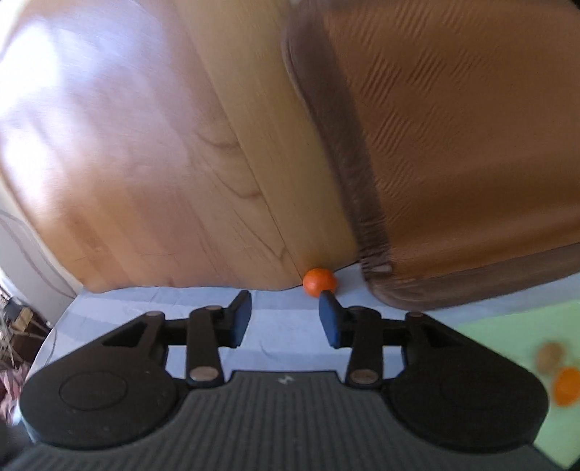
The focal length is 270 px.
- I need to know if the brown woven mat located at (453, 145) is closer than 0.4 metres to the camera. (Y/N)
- Y
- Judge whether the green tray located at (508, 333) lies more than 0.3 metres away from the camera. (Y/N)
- N
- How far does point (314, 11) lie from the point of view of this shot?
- The z-distance from the camera to point (314, 11) is 0.146 metres.
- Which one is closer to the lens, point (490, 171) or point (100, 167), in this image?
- Of the two, point (490, 171) and point (100, 167), the one nearest the camera is point (490, 171).
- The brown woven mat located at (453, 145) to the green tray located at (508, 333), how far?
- distance from the brown woven mat located at (453, 145) to the green tray located at (508, 333) is roughly 0.168 metres
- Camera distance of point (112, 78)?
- The picture puts point (112, 78) at a depth of 0.209 metres.
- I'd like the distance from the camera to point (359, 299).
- Relative to the camera, point (359, 299) sits at a depth of 0.289 metres.
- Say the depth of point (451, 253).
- Point (451, 253) has a depth from the camera of 0.270 metres.
